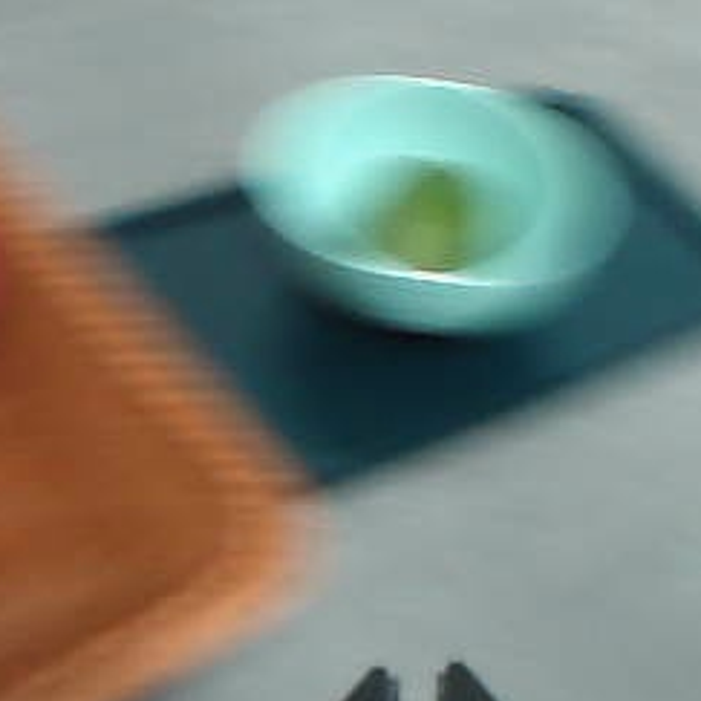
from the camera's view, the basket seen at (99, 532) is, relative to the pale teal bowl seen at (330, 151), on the left.
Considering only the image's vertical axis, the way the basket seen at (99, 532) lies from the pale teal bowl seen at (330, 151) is down.
